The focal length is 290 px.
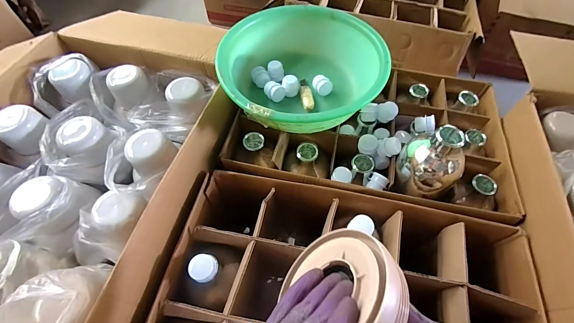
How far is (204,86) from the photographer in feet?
2.204

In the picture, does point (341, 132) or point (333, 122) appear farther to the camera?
point (341, 132)

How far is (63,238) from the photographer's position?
542 mm

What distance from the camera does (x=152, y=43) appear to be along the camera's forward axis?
74.9cm

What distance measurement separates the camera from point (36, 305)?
1.392 ft

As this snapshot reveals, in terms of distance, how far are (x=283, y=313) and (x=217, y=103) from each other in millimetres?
425

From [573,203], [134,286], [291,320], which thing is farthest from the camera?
[573,203]

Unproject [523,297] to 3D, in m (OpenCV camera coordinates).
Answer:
(0.400, 0.228, 0.483)

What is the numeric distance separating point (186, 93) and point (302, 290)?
489 mm

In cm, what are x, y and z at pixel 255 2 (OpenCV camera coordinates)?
(-13.6, -69.7, 125.2)

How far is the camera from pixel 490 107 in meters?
0.702

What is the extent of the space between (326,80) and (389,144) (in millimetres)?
208

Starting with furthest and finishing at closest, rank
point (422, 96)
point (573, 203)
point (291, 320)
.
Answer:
point (422, 96) → point (573, 203) → point (291, 320)

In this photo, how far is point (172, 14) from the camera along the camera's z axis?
4.960 ft

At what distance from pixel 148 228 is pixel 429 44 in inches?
35.60

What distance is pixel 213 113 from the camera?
582mm

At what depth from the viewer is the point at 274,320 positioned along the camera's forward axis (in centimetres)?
27.7

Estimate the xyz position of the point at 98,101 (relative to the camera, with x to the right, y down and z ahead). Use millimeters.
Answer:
(-414, -133, 657)

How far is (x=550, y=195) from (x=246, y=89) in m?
0.629

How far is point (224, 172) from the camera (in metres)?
0.574

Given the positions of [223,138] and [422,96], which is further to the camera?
[422,96]

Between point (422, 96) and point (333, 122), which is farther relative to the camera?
point (422, 96)

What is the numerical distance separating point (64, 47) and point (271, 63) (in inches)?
19.61
